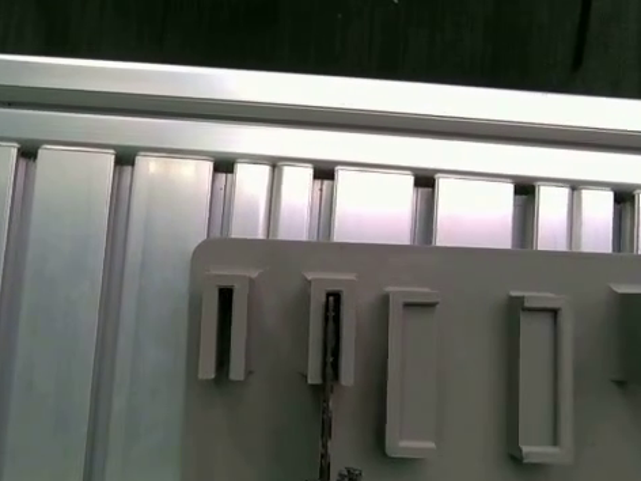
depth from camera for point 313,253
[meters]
Around 0.203 meters
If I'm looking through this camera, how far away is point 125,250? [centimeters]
Around 20.3 centimeters
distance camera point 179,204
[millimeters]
Around 206 millimeters
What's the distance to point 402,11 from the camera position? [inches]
Around 41.6 inches
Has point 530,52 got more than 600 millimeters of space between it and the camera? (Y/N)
Y
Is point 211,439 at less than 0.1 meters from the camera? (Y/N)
N
